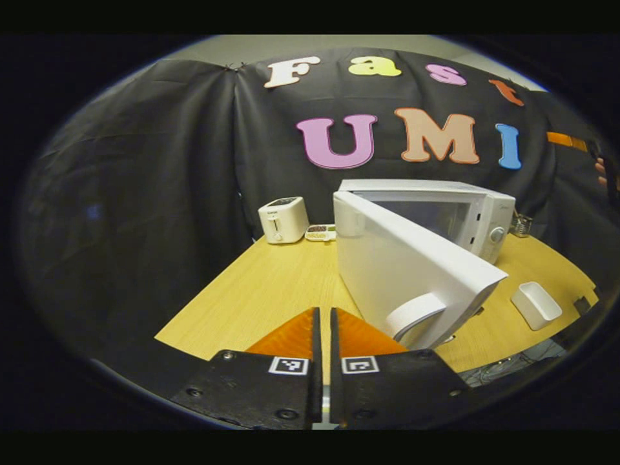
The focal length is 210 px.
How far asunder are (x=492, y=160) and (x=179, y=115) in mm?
1303

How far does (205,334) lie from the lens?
1.046ft

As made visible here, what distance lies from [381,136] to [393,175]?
0.617 ft

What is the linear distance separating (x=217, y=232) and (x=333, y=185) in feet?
1.810

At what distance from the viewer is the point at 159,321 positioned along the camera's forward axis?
1.852 ft

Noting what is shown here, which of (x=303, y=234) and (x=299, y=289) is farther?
(x=303, y=234)

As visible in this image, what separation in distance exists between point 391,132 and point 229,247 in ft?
2.944

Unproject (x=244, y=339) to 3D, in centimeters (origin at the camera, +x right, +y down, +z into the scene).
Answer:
(-12.2, 21.6, 31.2)

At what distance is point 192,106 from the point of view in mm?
579

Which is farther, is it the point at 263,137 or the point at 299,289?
the point at 263,137

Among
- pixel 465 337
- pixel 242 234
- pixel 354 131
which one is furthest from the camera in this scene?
pixel 242 234

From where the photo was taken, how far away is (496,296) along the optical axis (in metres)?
0.276

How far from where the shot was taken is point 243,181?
904 mm

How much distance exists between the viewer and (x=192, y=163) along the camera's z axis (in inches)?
26.73

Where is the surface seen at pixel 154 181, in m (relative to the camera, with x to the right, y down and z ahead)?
(-0.540, -0.204, 0.541)

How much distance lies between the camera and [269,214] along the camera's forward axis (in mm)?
677

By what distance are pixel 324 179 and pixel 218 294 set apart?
2.070 feet

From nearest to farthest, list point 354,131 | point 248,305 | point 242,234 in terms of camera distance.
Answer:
1. point 248,305
2. point 354,131
3. point 242,234

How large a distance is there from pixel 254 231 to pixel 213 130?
0.599m

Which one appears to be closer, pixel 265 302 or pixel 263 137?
pixel 265 302

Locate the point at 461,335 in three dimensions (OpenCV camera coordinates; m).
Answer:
(0.246, 0.193, 0.229)

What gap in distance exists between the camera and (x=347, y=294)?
412 mm

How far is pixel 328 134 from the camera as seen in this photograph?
2.389ft
